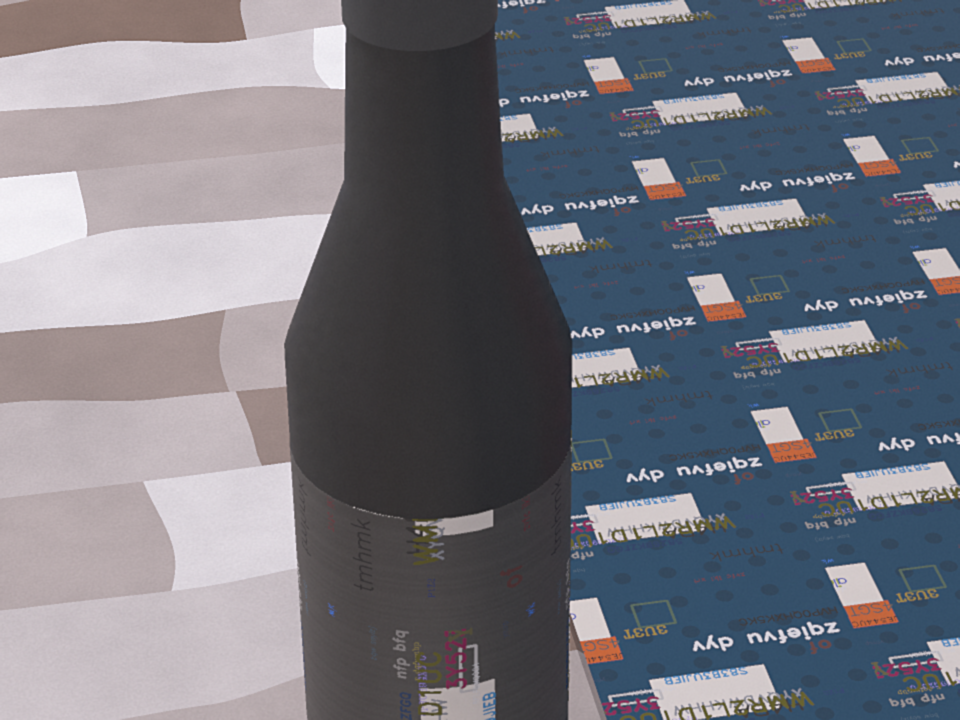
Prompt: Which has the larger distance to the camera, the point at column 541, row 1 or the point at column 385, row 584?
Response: point at column 541, row 1

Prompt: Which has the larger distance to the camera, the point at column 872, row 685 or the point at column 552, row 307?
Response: point at column 872, row 685

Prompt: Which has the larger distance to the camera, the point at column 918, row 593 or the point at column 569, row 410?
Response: point at column 918, row 593

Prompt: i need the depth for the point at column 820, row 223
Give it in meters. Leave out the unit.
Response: 2.57

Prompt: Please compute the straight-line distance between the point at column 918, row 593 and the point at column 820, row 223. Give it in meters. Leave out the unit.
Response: 0.56

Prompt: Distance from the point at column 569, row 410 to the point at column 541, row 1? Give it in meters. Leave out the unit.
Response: 2.46

